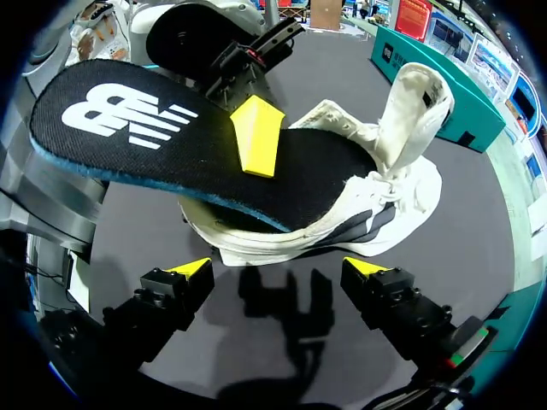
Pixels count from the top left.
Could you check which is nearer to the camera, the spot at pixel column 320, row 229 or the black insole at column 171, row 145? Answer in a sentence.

The black insole at column 171, row 145 is closer to the camera.

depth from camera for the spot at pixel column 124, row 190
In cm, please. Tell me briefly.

23.4cm.

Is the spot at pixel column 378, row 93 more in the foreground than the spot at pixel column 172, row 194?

nope

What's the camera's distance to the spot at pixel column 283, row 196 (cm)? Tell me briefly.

Looks like 10.3cm.

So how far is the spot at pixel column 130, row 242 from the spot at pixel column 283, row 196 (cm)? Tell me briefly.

Around 24.7cm.

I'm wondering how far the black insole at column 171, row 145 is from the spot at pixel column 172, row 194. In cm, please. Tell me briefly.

Around 20.0cm.

